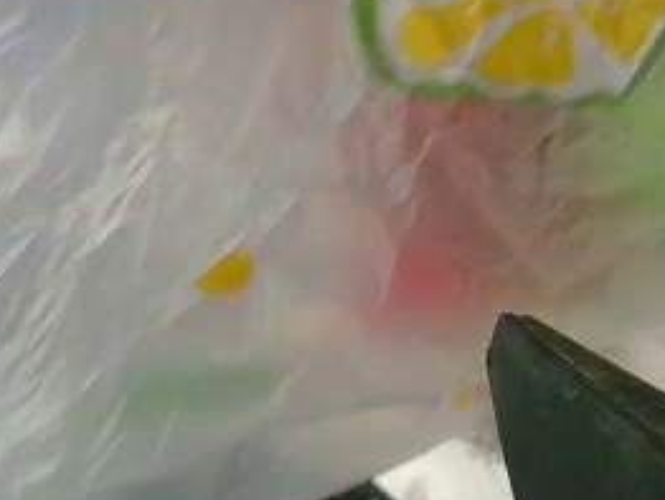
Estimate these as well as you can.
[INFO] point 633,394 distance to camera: 4.6 inches
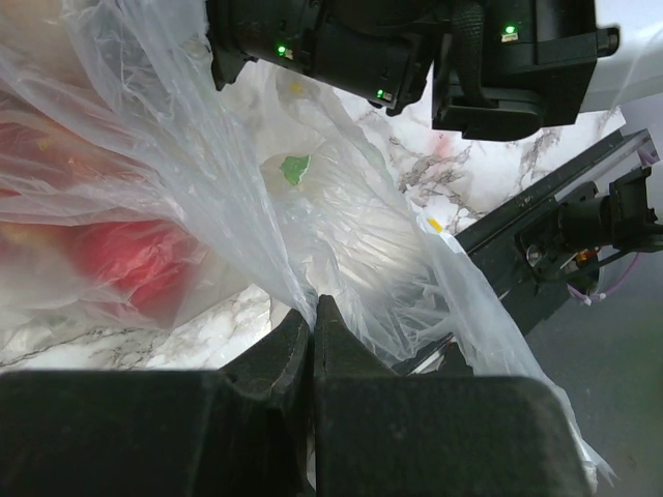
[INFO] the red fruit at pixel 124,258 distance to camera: 11.1 inches
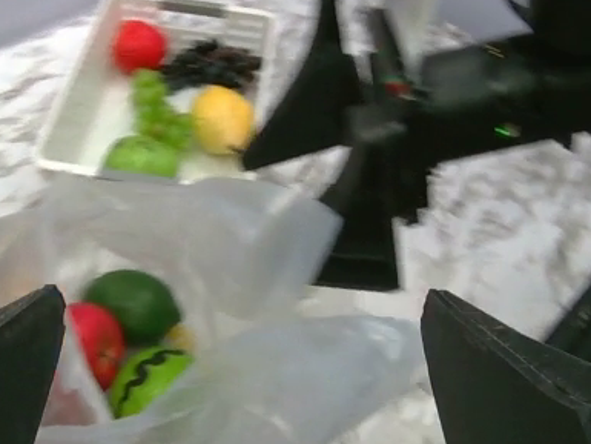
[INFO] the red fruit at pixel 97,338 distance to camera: 17.1 inches
